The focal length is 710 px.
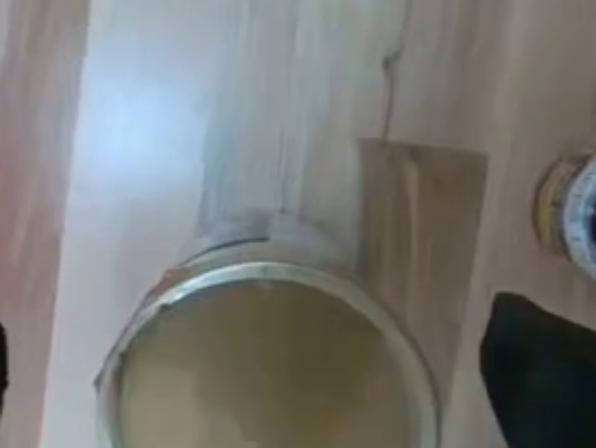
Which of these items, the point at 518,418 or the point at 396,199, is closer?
the point at 518,418

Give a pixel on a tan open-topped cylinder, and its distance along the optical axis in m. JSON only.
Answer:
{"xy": [267, 416], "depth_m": 0.125}

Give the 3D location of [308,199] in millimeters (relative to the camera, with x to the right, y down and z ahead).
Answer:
(3, -8, 233)

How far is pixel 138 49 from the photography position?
0.23 metres

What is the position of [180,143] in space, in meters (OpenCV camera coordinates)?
(-0.039, -0.026, 0.228)

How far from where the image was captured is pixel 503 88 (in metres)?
0.23

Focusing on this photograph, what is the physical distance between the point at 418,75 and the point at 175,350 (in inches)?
5.61

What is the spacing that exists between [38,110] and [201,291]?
134mm

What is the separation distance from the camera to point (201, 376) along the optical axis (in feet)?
0.40

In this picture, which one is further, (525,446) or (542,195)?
(542,195)

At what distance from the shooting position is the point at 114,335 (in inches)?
9.14

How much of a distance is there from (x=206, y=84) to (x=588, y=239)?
0.12 m

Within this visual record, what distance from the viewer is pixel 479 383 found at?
24.2 centimetres

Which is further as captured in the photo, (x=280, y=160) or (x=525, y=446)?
(x=280, y=160)

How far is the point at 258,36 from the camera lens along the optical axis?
227 mm

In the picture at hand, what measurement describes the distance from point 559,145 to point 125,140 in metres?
0.14

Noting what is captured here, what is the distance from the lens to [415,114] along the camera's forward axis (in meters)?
0.23

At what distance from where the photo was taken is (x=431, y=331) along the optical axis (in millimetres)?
240
